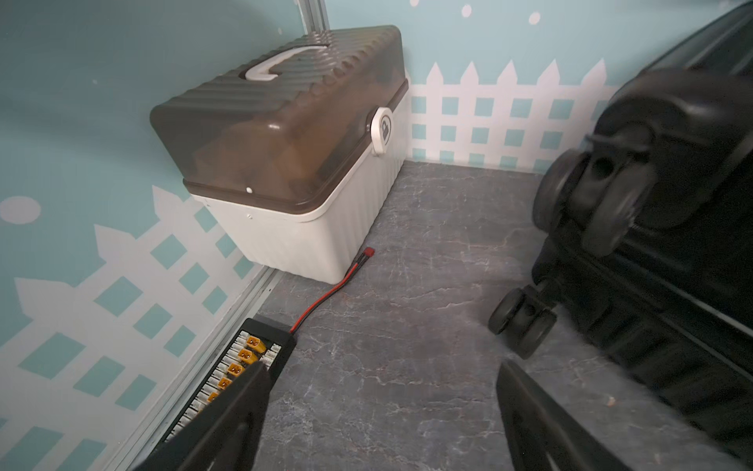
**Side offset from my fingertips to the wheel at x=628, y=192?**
138 mm to the right to line up with the wheel at x=628, y=192.

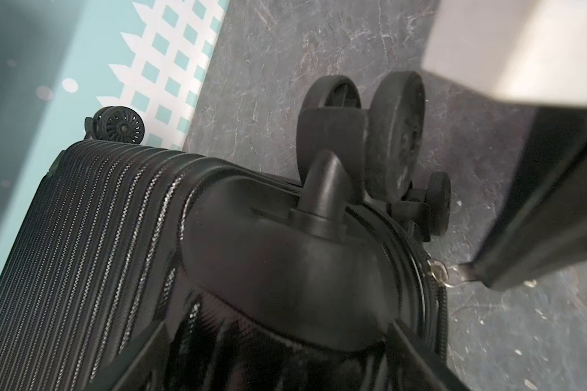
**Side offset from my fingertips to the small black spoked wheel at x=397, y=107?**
42 mm to the right to line up with the small black spoked wheel at x=397, y=107.

